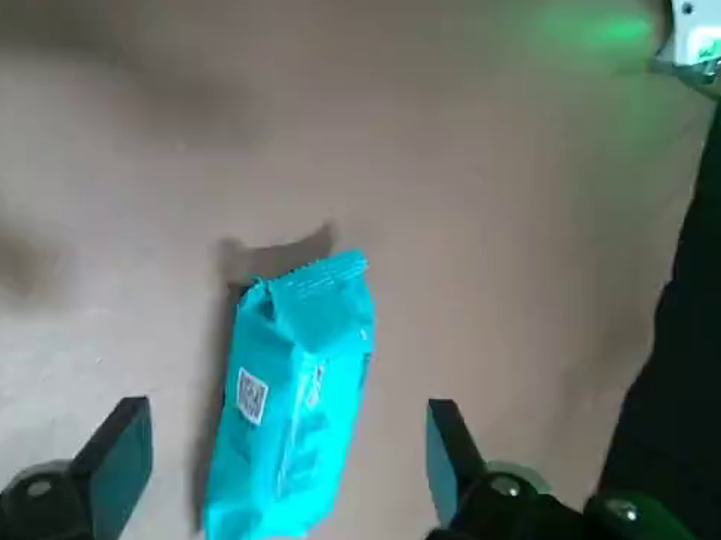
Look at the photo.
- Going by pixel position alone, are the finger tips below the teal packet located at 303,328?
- Yes.
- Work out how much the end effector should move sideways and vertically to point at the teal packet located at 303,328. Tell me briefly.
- It needs 0.1 centimeters right and 0.9 centimeters up.
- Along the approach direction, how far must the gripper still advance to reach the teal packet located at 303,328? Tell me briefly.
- 4.3 centimeters from the fingertips.
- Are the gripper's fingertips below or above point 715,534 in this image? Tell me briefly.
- In the image, the gripper's fingertips are above point 715,534.
